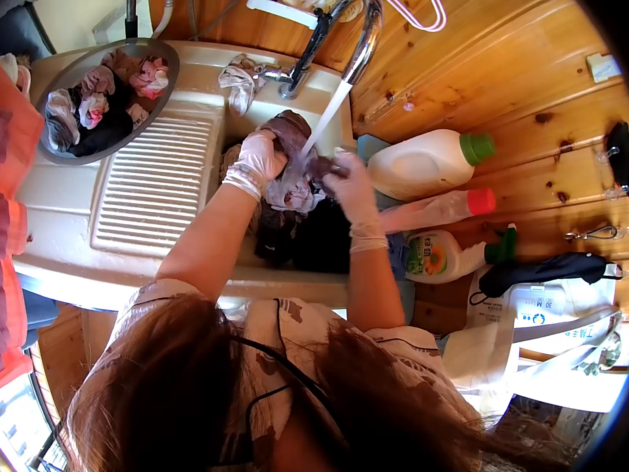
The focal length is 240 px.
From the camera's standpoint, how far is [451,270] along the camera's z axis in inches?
16.56

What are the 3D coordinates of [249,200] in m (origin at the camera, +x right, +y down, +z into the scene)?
(-0.097, -0.054, 0.350)

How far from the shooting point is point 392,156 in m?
0.414

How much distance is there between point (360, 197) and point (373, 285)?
141 millimetres

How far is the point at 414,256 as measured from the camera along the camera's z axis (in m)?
0.520

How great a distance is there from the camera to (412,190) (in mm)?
471

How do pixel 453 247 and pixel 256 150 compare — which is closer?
pixel 256 150

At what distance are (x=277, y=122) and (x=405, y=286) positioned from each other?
44.5 cm

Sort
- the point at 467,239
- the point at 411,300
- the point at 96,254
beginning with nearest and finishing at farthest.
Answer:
1. the point at 96,254
2. the point at 467,239
3. the point at 411,300

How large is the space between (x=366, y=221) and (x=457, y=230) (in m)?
0.258

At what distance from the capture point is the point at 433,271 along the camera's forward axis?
0.464 m

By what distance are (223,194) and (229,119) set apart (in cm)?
33.0

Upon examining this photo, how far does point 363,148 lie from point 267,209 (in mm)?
287

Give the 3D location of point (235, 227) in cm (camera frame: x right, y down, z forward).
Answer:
(-11.3, -1.1, 33.2)

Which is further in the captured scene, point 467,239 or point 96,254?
point 467,239

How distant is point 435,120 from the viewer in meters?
0.432

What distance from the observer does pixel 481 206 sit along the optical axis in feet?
1.066

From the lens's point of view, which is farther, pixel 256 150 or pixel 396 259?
pixel 396 259

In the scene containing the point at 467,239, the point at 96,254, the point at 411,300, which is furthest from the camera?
the point at 411,300

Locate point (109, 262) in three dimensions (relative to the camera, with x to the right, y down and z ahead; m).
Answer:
(-0.375, 0.053, 0.327)

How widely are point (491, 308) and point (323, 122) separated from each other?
0.425 metres

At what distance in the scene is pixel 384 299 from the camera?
35.9cm

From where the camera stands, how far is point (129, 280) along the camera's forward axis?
1.137ft
